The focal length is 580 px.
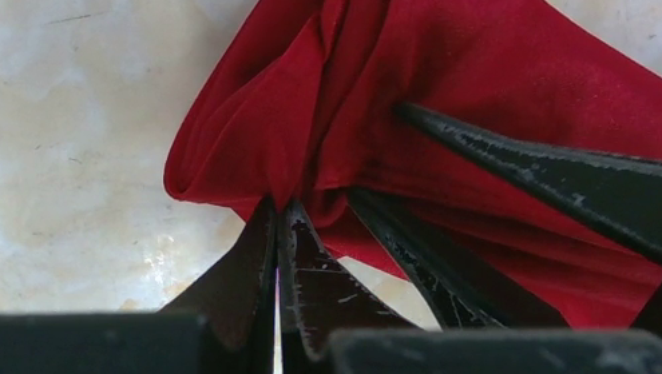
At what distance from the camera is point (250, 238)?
0.117m

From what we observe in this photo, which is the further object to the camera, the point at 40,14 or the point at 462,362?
the point at 40,14

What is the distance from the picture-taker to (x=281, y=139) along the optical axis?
145 millimetres

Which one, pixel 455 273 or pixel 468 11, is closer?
pixel 455 273

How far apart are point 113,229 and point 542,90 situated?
0.125 m

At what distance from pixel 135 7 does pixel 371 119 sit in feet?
0.222

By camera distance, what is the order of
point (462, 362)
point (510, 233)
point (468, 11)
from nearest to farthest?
point (462, 362) < point (468, 11) < point (510, 233)

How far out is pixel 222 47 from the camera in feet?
0.496

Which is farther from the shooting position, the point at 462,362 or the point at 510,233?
the point at 510,233

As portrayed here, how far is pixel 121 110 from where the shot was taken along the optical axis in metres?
0.147

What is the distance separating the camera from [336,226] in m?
0.169

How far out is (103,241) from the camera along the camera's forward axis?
0.158 m

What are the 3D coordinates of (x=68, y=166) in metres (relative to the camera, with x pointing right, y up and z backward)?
(-0.070, 0.005, -0.148)

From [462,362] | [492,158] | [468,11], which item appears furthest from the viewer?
[468,11]

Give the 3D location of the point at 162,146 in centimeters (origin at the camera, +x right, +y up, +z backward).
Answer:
(-4.6, 1.1, -15.5)

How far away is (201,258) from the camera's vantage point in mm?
170

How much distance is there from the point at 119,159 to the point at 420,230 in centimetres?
8.1

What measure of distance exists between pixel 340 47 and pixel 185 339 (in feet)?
0.394

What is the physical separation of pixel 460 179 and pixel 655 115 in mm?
63

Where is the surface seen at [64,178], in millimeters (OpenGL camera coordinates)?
(-71, 2, -148)

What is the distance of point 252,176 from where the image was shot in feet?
0.480

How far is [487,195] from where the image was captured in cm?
16.9
